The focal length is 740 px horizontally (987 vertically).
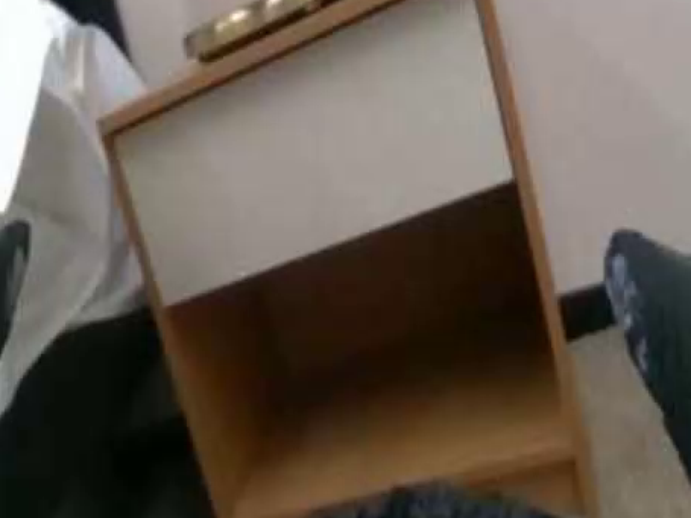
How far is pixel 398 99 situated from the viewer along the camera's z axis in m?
0.688

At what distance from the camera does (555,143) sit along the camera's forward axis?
1.003 meters

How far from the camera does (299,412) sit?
3.232ft

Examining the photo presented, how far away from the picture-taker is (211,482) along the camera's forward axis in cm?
80.8

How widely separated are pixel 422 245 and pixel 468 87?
0.352m

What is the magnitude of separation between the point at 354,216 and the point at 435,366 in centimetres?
28.5

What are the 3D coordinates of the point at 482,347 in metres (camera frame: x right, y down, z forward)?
(0.166, 0.082, 0.943)

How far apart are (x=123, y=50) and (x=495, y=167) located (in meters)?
0.605

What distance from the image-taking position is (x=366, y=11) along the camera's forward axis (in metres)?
0.672

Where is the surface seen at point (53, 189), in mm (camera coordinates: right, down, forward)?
(-245, -44, 596)

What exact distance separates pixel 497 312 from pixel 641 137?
0.245 meters

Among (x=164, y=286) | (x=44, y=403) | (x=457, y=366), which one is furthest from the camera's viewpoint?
(x=457, y=366)

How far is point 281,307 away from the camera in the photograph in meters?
1.075

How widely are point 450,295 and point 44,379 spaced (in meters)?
0.563

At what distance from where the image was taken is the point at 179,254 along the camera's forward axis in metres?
0.761

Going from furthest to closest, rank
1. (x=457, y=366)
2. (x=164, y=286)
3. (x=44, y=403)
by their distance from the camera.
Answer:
(x=457, y=366)
(x=164, y=286)
(x=44, y=403)

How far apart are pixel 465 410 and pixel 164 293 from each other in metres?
0.347

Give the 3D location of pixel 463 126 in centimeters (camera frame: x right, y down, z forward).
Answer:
(10.5, -9.0, 68.7)

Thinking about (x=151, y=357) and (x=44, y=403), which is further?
(x=151, y=357)

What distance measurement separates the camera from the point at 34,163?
57.4 cm

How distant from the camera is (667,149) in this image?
38.70 inches

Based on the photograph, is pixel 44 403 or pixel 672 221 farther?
pixel 672 221

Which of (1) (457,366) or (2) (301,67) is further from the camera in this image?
(1) (457,366)
